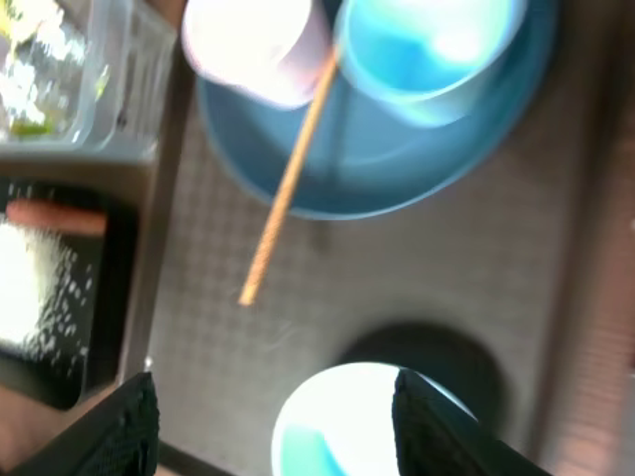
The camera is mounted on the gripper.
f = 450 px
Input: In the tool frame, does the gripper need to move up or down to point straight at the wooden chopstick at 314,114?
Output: up
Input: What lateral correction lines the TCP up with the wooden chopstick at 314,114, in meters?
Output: 0.029 right
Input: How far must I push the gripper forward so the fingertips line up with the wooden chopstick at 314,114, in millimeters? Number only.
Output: 211
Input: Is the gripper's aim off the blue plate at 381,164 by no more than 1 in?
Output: No.
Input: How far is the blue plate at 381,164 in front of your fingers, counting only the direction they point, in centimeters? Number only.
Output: 21.4
